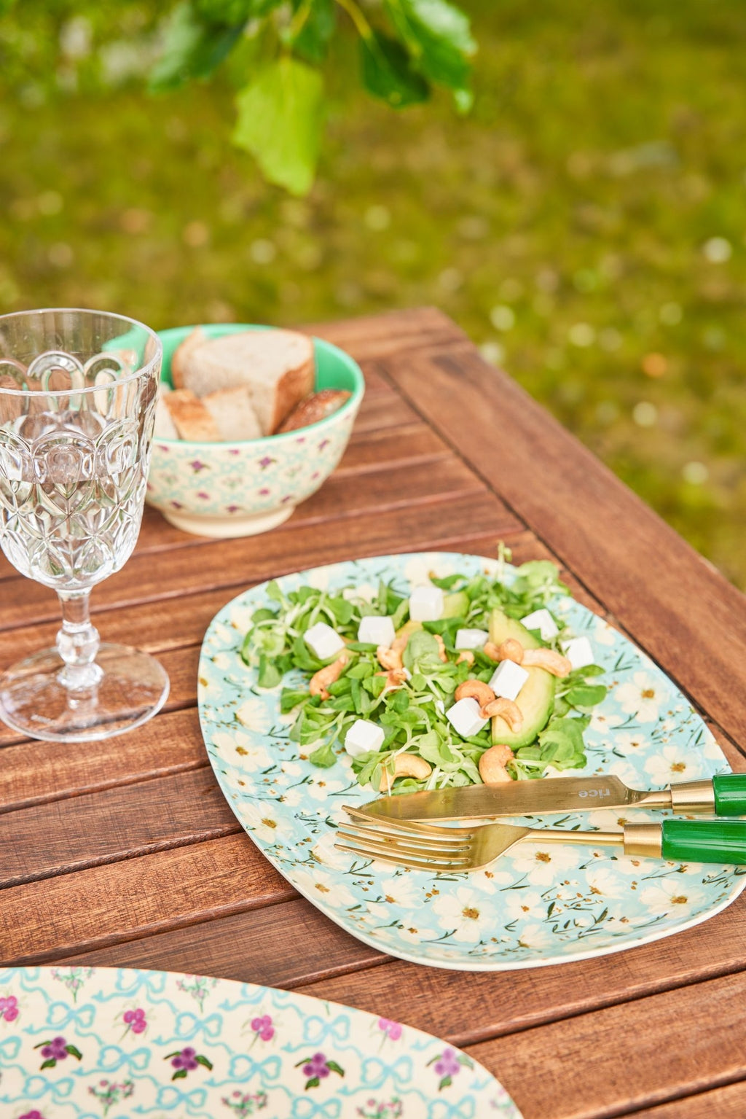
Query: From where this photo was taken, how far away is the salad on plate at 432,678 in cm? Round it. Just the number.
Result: 83
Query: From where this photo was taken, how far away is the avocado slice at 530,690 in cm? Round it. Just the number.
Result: 83
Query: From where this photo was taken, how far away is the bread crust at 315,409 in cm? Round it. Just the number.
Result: 101
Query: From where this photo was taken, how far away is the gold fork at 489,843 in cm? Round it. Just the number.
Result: 77
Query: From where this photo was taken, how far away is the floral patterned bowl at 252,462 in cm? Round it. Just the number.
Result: 96
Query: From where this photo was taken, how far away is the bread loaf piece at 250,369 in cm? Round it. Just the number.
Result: 103
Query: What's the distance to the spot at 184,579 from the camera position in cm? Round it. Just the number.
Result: 97
